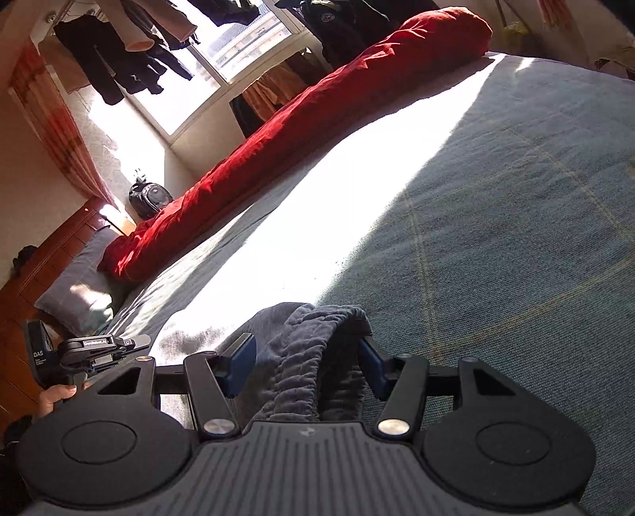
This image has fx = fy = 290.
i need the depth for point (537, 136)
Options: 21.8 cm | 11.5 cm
21.8 cm
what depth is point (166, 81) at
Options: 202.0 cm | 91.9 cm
202.0 cm
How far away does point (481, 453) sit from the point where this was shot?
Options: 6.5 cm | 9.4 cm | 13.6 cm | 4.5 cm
4.5 cm
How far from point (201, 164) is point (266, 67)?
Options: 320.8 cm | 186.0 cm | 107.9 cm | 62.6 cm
107.9 cm
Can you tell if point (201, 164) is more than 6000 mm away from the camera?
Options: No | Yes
No
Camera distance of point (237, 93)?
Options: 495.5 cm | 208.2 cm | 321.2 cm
208.2 cm
